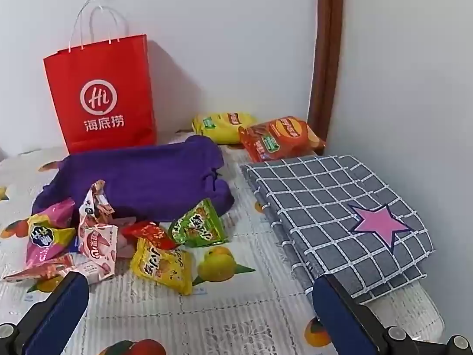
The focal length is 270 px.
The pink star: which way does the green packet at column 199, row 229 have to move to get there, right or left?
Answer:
Right.
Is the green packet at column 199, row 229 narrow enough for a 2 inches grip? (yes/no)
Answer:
No.
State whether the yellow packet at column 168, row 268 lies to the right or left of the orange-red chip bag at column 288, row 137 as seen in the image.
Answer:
Left.
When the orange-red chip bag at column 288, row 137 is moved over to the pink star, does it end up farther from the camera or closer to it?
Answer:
Closer.
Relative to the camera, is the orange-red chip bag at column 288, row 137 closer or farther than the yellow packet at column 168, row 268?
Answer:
Farther.
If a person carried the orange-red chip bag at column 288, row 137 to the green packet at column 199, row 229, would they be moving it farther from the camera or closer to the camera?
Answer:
Closer.
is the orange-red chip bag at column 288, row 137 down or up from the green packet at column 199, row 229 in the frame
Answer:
Up.
